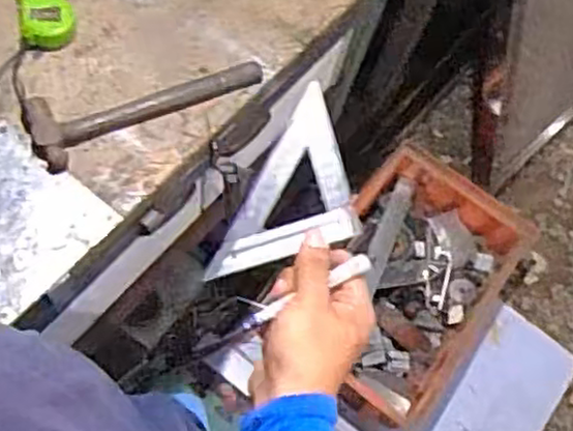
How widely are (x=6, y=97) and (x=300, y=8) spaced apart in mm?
392

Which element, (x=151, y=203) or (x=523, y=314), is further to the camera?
(x=523, y=314)

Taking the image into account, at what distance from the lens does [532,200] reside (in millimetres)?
1935

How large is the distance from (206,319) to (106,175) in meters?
0.775

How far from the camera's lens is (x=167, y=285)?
1542 millimetres

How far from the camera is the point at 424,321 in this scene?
5.512ft

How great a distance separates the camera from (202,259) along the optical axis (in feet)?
5.062

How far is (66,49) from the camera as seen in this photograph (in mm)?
914

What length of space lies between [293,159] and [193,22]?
445 mm

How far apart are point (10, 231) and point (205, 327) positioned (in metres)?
0.815

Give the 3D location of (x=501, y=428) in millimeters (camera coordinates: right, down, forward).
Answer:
(476, 471, 1621)

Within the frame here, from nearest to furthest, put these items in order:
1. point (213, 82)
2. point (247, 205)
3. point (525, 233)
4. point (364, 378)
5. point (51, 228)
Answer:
point (247, 205) < point (51, 228) < point (213, 82) < point (364, 378) < point (525, 233)

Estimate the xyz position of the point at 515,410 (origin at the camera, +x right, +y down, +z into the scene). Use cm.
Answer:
(51.4, 43.8, 164.0)

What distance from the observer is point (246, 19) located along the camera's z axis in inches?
38.81

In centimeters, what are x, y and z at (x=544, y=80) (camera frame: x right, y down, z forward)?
(73.4, -38.4, 207.9)

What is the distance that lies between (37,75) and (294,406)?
580mm

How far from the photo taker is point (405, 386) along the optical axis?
161.6cm

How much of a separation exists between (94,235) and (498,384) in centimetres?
113.8

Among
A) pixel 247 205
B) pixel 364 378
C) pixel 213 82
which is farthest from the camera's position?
pixel 364 378

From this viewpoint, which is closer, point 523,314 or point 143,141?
point 143,141

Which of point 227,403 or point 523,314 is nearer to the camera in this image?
point 227,403

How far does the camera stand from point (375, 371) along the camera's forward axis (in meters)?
1.578

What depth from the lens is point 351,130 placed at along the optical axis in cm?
195.2
